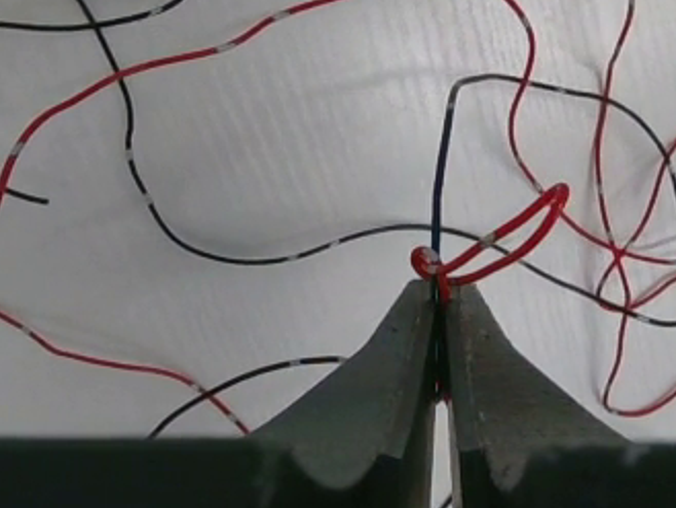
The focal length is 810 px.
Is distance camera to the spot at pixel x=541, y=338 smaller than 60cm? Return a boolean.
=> true
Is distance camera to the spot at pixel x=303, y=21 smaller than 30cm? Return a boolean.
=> true
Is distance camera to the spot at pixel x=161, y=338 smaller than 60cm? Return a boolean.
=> true
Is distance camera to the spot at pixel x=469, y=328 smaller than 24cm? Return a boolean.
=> true
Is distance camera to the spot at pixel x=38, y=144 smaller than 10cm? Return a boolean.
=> false
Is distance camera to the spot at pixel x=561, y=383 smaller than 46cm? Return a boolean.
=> true
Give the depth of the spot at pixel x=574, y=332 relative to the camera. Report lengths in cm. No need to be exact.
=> about 25cm
